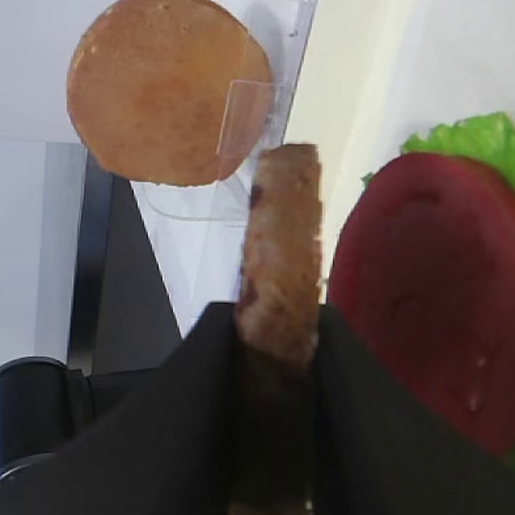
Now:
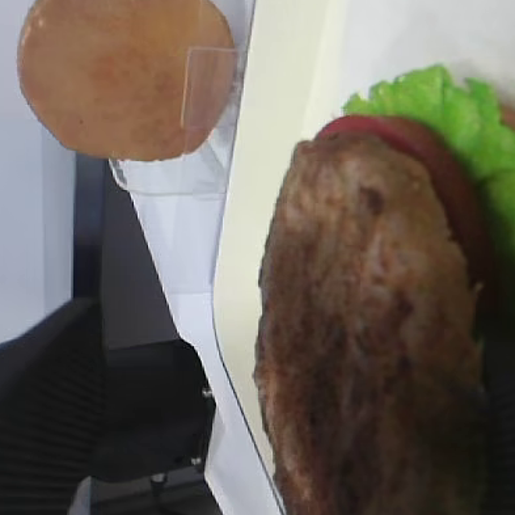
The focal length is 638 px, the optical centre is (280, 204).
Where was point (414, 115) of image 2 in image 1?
[475, 157]
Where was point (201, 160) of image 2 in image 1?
[228, 188]
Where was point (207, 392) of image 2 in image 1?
hidden
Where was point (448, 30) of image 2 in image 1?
[502, 80]
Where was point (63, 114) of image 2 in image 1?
[106, 137]
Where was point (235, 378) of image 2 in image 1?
hidden
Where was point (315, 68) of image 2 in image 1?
[358, 107]
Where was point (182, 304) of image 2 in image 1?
hidden
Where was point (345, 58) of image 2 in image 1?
[391, 99]
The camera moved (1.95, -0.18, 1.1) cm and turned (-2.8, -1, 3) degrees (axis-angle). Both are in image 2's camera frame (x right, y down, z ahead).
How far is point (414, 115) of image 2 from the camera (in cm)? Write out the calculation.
Same point in image 1: (475, 157)
Lens distortion: small
With the camera's turn undone = (475, 157) rotated by (2.8, 1, -3) degrees = (485, 115)
Shift in x = 485 − 414 = 71 px
Pixels from centre = 485 − 280 = 205 px
Depth = (focal length × move right − pixels from centre × move ahead) ÷ shift = (638 × 1.95 − 205 × 1.1) ÷ 71 = (1244.1 − 225.5) ÷ 71 = 1018.6 ÷ 71 = 14.3 cm
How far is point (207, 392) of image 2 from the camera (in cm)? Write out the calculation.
Same point in image 1: hidden, so can't triangulate
Depth ≈ 44.6 cm
